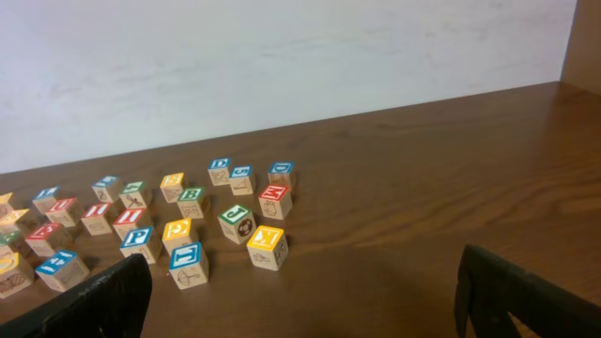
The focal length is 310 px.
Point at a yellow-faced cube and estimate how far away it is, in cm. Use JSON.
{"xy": [20, 277], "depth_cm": 33.5}
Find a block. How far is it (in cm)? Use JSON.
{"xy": [189, 262], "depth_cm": 29.5}
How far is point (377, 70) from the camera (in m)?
0.58
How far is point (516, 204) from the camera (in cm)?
33.4
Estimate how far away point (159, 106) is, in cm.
58.6
